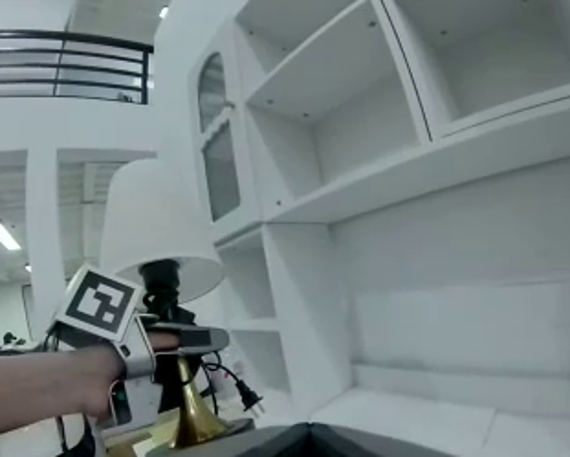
### For the surface at (341,401) and the surface at (120,66), which is farther from the camera?
the surface at (120,66)

### Which lies at a shorter distance from the camera: the surface at (492,384) or the surface at (127,118)?
the surface at (492,384)

### I want to know how far the surface at (182,360) is from the camera. Report lengths in cm.
27.6 centimetres

